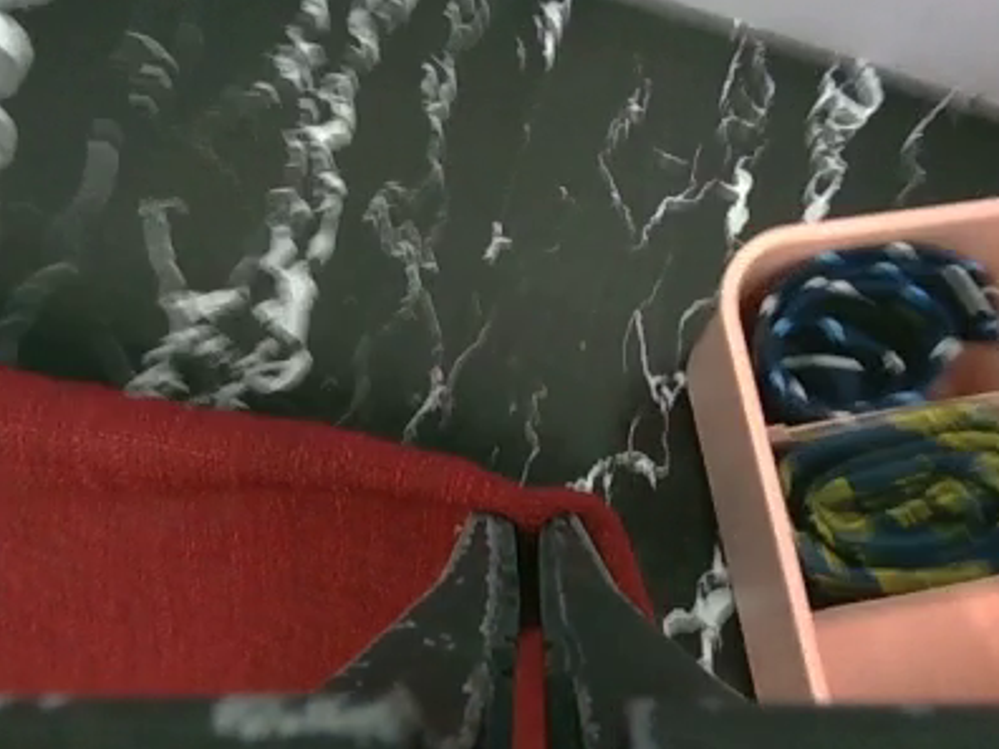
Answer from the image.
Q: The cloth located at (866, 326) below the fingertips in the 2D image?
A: No.
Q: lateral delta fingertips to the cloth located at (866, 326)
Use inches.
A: right 4.5
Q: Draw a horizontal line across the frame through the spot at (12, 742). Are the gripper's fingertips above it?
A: Yes.
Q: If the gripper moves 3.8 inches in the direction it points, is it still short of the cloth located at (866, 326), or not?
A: Yes.
